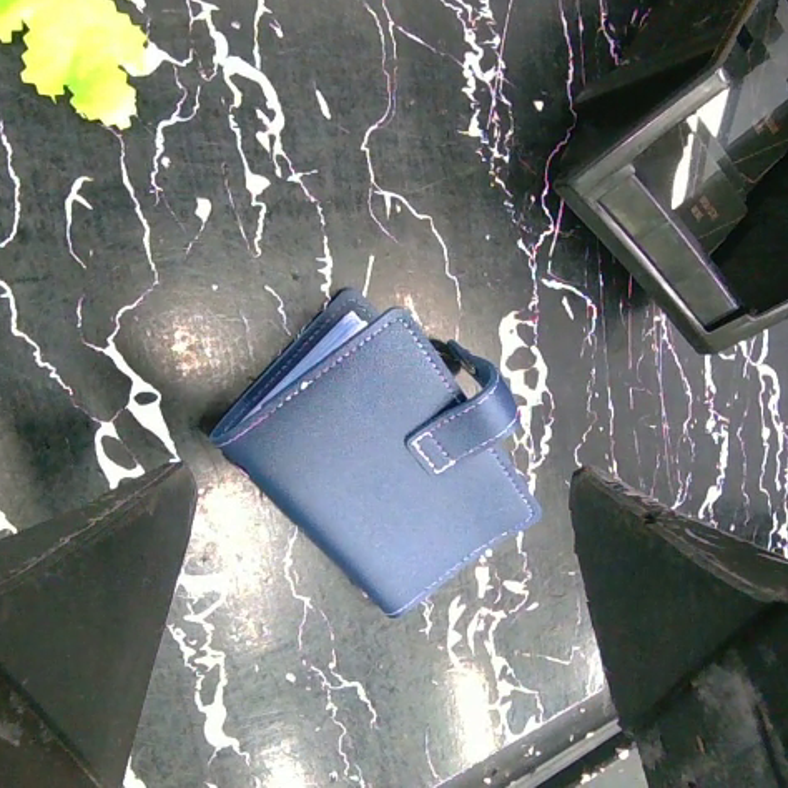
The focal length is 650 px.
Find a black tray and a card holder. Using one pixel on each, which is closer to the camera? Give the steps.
Black tray: pixel (675, 256), depth: about 27.3 cm
Card holder: pixel (378, 461), depth: about 23.0 cm
Depths: 23.0 < 27.3
Answer: card holder
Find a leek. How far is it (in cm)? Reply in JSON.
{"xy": [75, 49], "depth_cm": 19.2}
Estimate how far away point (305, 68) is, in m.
0.228
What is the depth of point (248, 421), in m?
0.213
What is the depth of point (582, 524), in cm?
13.8
